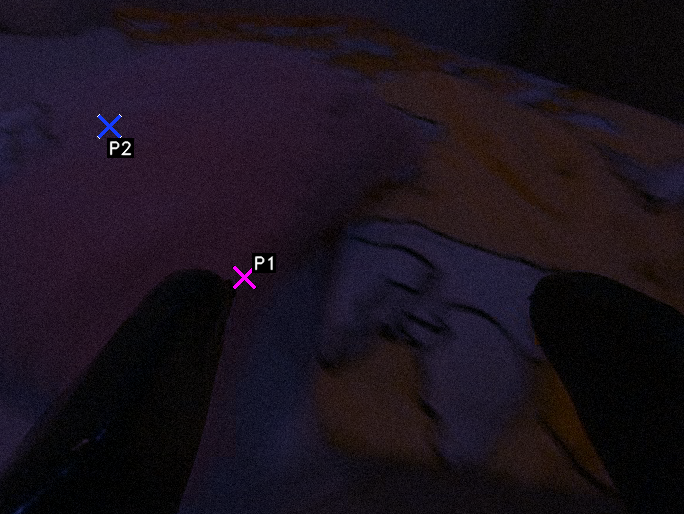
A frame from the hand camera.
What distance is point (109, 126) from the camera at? ~10.8 inches
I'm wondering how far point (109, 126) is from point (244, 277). ~4.9 inches
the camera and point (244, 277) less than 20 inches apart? yep
